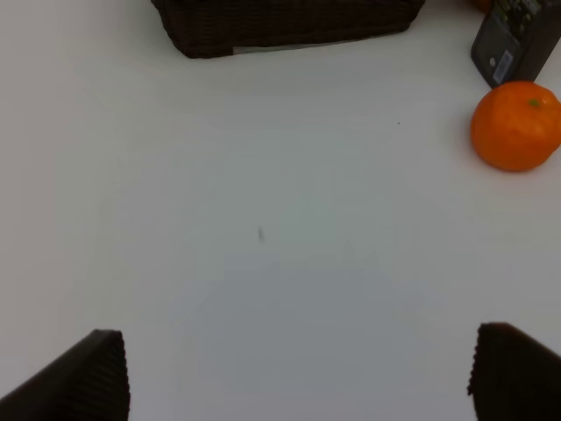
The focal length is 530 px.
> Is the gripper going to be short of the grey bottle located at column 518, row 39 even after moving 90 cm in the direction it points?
no
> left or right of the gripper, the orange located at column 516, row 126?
right
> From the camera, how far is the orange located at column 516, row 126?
42.9 cm
